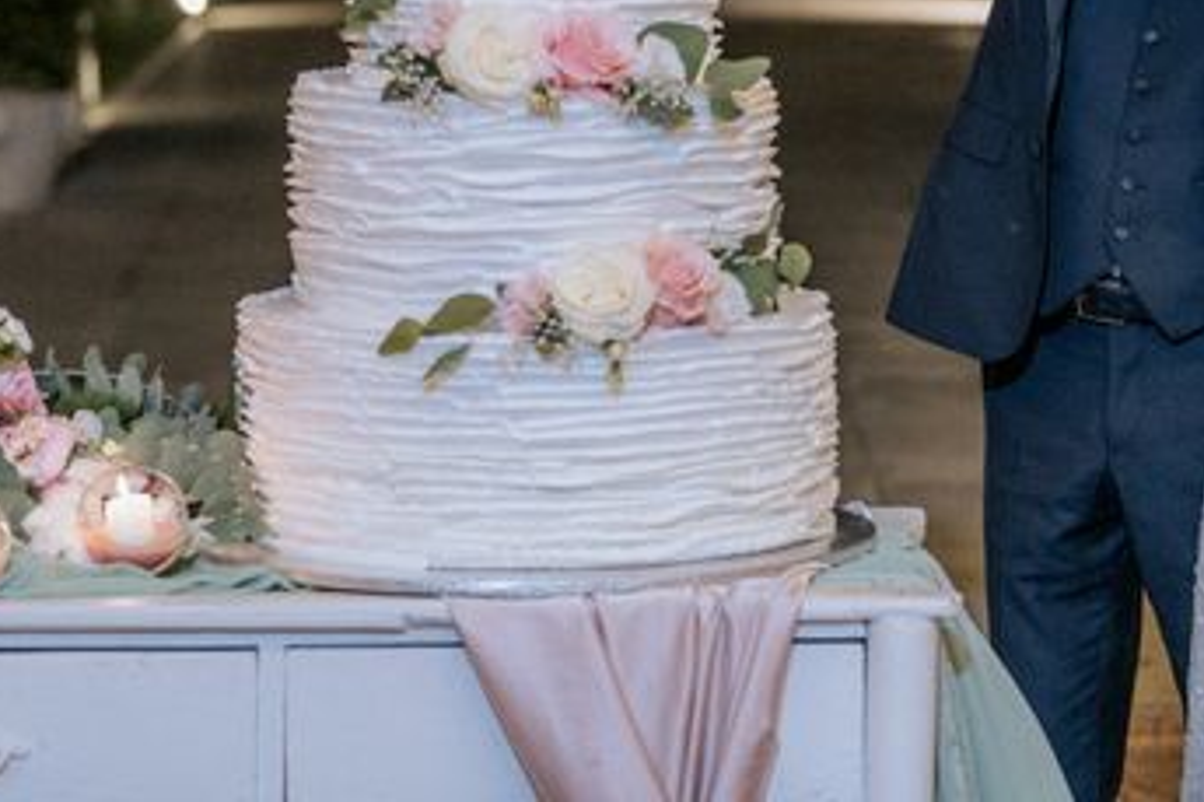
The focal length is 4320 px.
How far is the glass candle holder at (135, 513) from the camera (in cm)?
470.3
